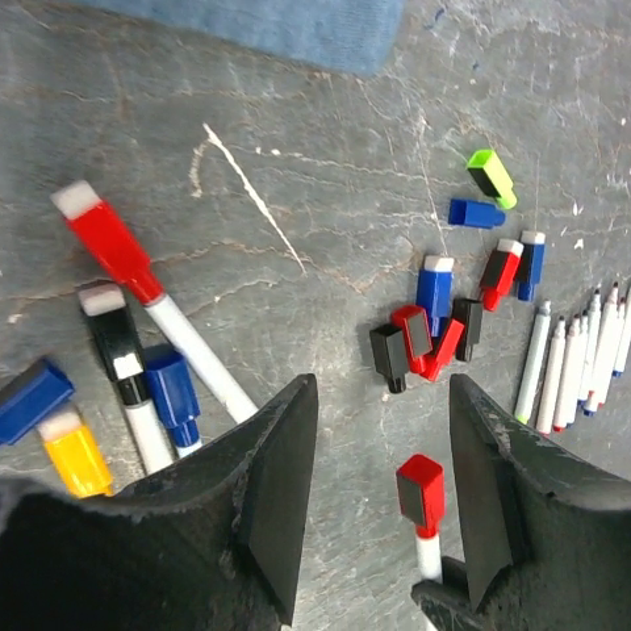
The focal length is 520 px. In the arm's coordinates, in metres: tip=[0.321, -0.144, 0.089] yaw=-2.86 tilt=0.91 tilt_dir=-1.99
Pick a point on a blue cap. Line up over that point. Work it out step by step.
Blue cap: at (15, 410)
Going straight down, the gripper lands at: (260, 329)
Error right in the image: about -0.084 m
Error up in the image: about -0.008 m
Image right, in the arm's axes = (cos(yaw), sin(yaw)) = (cos(-2.86), sin(-2.86)) = (-0.961, -0.278)
Image up, in the arm's axes = (-sin(yaw), cos(yaw)) = (0.278, -0.961)
Move = error right * image right + error up * image up = -0.084 * (-0.961, -0.278) + (-0.008) * (0.278, -0.961) = (0.079, 0.031) m
New position = tip + move = (0.321, -0.144) + (0.079, 0.031) = (0.400, -0.113) m
Length of the move = sqrt(0.079^2 + 0.031^2) = 0.085 m
Lined up before moving (within 0.02 m)? 0.085 >= 0.02, so no
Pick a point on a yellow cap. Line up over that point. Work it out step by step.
Yellow cap: at (75, 456)
Going straight down, the gripper lands at: (260, 329)
Error right in the image: about -0.071 m
Error up in the image: about -0.028 m
Image right, in the arm's axes = (cos(yaw), sin(yaw)) = (cos(-2.86), sin(-2.86)) = (-0.961, -0.278)
Image up, in the arm's axes = (-sin(yaw), cos(yaw)) = (0.278, -0.961)
Move = error right * image right + error up * image up = -0.071 * (-0.961, -0.278) + (-0.028) * (0.278, -0.961) = (0.060, 0.047) m
New position = tip + move = (0.321, -0.144) + (0.060, 0.047) = (0.381, -0.097) m
Length of the move = sqrt(0.060^2 + 0.047^2) = 0.076 m
Lined up before moving (within 0.02 m)? 0.076 >= 0.02, so no
